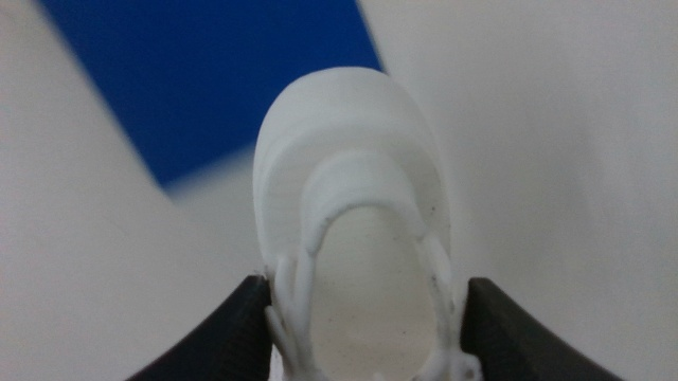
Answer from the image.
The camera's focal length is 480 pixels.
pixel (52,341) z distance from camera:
20.1 cm.
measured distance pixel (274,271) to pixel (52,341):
13.4 cm.
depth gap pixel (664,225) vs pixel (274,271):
9.7 cm.
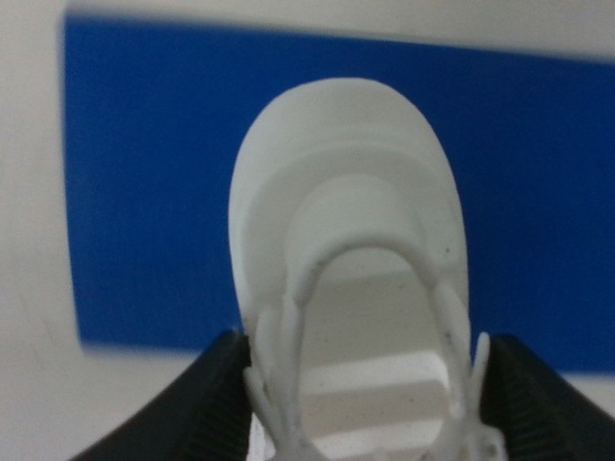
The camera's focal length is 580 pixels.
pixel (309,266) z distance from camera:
14.3 cm.
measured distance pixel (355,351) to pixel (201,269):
6.4 cm.
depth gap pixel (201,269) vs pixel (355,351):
4.6 cm.
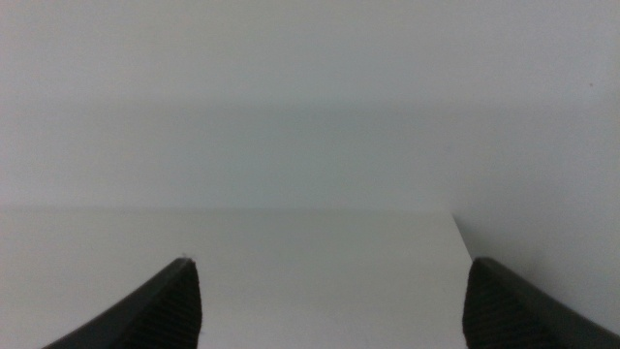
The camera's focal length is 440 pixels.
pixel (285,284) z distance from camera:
54.6 cm.
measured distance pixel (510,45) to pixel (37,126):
65.1 cm.
